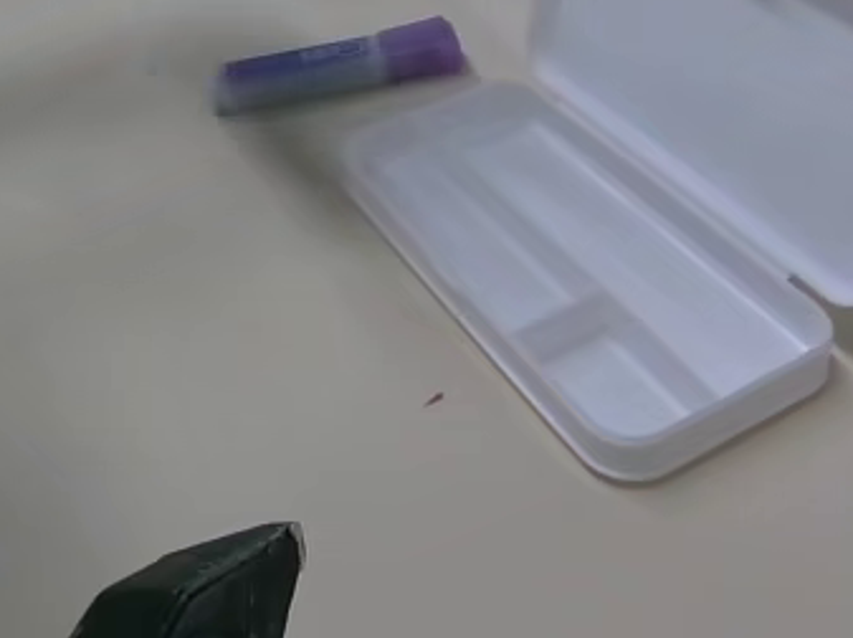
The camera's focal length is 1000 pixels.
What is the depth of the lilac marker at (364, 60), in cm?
43.7
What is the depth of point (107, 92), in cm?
44.8
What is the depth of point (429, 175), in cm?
38.6
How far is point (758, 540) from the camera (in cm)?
27.1
